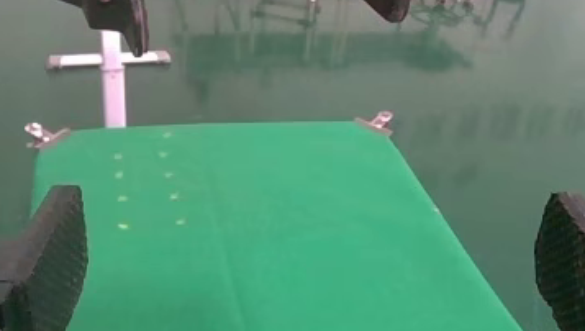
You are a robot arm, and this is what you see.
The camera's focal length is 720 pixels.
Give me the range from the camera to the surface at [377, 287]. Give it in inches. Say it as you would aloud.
thirty-seven inches
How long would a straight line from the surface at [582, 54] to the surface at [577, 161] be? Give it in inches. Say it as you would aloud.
thirty-seven inches
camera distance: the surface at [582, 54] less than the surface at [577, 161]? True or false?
false
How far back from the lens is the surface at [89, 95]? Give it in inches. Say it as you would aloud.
ninety-eight inches
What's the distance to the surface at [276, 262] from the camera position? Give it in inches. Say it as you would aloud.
thirty-eight inches
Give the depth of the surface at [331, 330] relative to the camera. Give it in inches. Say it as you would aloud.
thirty-four inches
